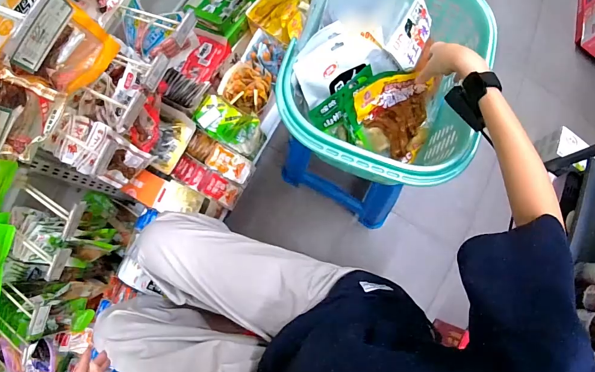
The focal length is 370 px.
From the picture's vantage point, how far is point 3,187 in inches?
17.23

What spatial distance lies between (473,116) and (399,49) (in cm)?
20.8

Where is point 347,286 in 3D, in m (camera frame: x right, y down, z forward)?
(0.083, 0.162, 0.585)

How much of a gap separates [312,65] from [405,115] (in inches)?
8.88

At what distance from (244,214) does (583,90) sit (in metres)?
1.524

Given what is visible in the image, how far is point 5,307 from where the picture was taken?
1.763 ft

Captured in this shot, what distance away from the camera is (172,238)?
597 mm

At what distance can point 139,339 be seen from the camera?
54.1 cm

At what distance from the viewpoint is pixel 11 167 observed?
1.434ft

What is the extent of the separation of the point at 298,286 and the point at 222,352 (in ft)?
0.581

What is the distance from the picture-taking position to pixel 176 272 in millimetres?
589

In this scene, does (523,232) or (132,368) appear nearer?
(523,232)

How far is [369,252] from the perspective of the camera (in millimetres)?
1145

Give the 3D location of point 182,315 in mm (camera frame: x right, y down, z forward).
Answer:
(-230, 255, 681)

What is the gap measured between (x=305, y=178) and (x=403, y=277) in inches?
16.87

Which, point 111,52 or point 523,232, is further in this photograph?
point 111,52

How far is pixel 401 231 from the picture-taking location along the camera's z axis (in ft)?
3.922

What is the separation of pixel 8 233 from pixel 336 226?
0.938 metres

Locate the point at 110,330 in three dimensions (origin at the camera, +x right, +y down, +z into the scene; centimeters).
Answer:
(-32.0, 24.1, 54.2)

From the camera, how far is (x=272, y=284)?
58.5cm
